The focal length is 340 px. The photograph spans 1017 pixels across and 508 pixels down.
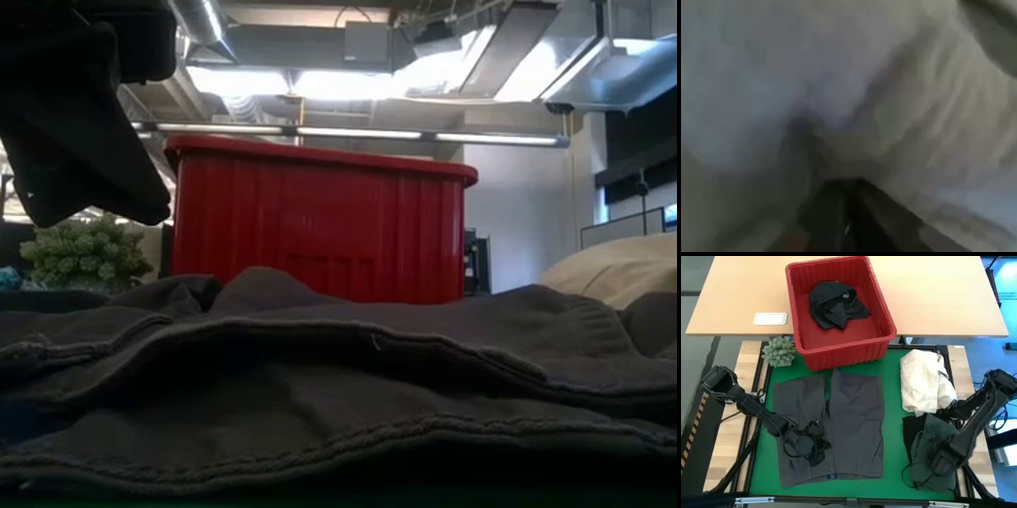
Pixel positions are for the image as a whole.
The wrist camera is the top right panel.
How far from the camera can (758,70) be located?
3.57 inches

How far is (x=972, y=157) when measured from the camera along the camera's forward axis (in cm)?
10.5

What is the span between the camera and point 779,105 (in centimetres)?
9.3

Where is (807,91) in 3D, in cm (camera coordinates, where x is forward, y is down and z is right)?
(9.4, -1.0, -1.2)

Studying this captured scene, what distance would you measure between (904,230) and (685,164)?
0.062 meters

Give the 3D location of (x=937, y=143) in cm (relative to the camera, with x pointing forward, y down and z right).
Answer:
(10.1, 0.5, 2.5)

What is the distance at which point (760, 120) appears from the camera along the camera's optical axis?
9.2cm

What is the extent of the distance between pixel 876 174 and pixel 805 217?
0.032 m

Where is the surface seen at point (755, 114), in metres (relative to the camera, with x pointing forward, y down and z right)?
(0.091, -0.003, -0.026)

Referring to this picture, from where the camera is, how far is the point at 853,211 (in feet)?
0.304

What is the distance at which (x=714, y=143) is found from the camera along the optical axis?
0.091m

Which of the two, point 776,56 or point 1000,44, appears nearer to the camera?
point 776,56

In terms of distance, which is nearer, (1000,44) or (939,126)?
(939,126)

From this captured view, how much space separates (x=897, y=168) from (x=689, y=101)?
0.061 metres

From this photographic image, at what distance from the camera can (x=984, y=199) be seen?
0.108 meters

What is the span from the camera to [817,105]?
3.74 inches

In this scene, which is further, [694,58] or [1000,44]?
[1000,44]

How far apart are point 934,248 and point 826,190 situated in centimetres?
3.5

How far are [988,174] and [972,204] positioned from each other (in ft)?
0.034

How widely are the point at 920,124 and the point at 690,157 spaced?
65 millimetres

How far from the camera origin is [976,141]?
10.6 centimetres
